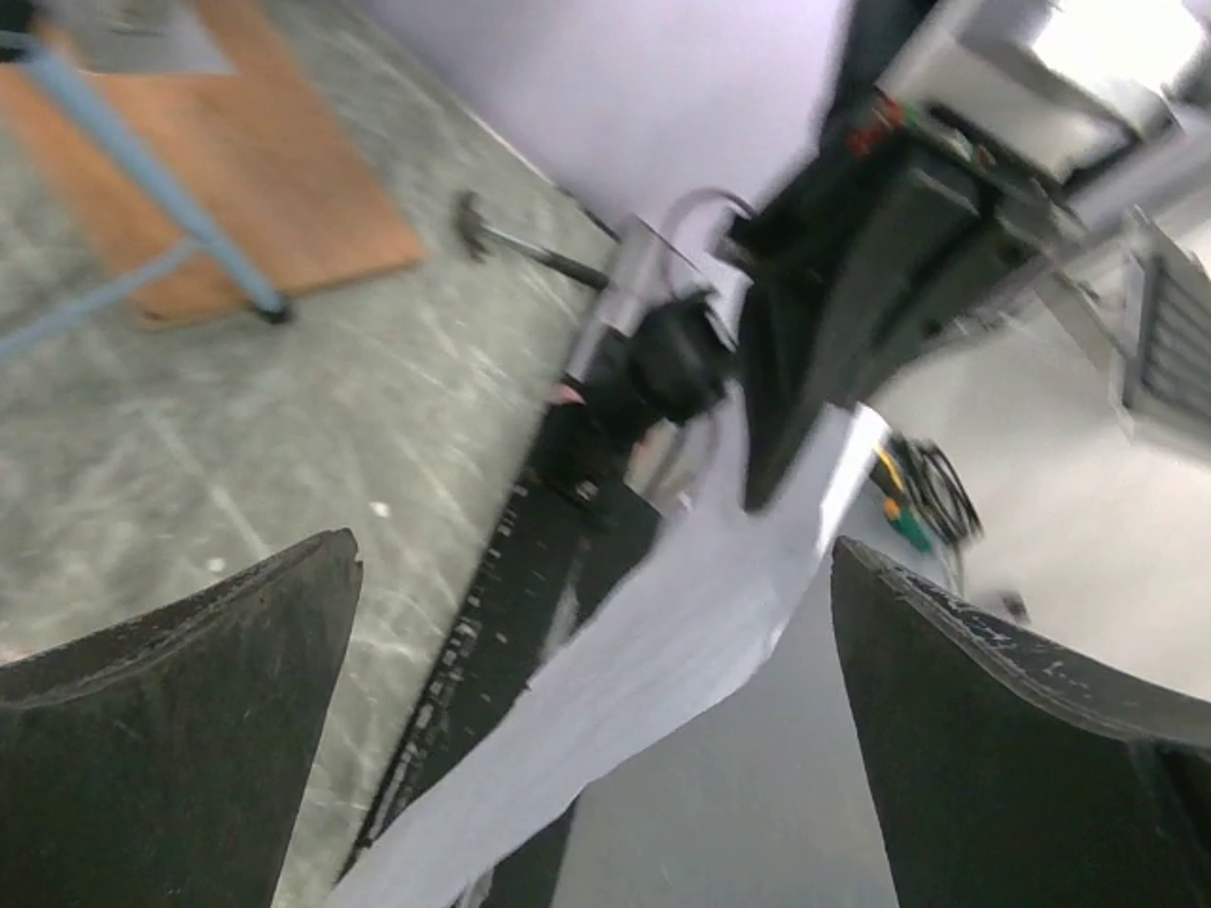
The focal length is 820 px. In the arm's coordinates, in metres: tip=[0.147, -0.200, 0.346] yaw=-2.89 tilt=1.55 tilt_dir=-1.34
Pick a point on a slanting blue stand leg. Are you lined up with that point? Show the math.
Slanting blue stand leg: at (59, 80)
Going straight down, the gripper lands at: (159, 856)
Offset right in the picture ~ -0.137 m
Offset up in the picture ~ 0.169 m
Picture right, in the arm's axes = (cos(yaw), sin(yaw)) = (cos(-2.89), sin(-2.89)) = (-0.969, -0.249)
Picture up, in the arm's axes = (-sin(yaw), cos(yaw)) = (0.249, -0.969)
Move = offset right * picture right + offset up * picture up = -0.137 * (-0.969, -0.249) + 0.169 * (0.249, -0.969) = (0.175, -0.130) m
Goal = tip + move = (0.147, -0.200) + (0.175, -0.130) = (0.322, -0.330) m
Length of the move = sqrt(0.175**2 + (-0.130)**2) = 0.218 m
Lined up (within 0.02 m)? 0.218 >= 0.02, so no
